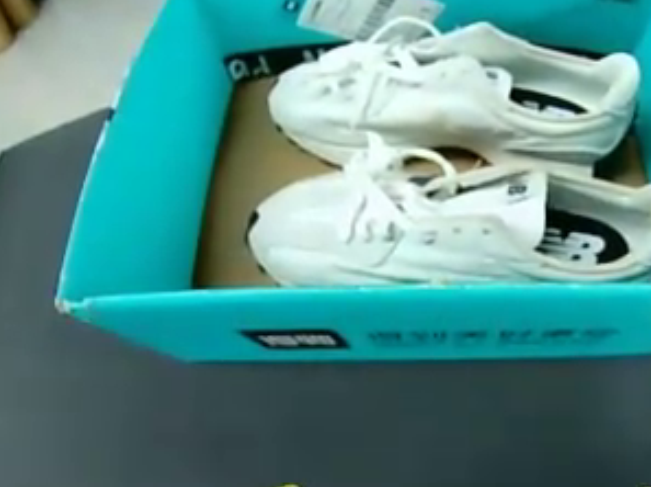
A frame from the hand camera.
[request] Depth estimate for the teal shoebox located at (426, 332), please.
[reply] 24.5 cm
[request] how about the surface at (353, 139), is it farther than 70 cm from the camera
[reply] no
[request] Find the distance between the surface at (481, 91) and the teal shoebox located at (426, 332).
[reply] 16.2 cm
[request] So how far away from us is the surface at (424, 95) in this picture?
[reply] 30.6 cm
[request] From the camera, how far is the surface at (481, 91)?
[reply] 28.4 cm
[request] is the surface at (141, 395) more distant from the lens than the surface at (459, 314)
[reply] yes
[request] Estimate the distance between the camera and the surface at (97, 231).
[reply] 26.3 cm
